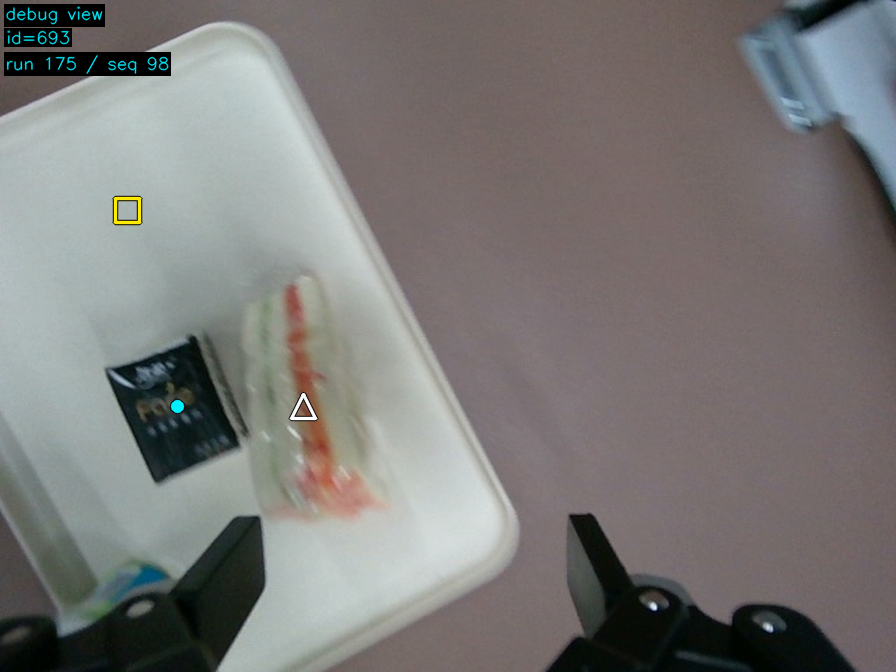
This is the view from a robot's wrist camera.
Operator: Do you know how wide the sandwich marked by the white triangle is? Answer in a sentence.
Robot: The physical width of the sandwich marked by the white triangle comes out to 2.5 inches.
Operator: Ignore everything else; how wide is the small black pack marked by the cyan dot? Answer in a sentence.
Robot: The small black pack marked by the cyan dot is roughly 2.0 inches across.
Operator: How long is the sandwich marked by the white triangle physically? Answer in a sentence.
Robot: The estimate for the length of the sandwich marked by the white triangle is 5.2 inches.
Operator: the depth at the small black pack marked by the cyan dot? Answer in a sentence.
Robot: The scene depth at the small black pack marked by the cyan dot is 12.1 inches.
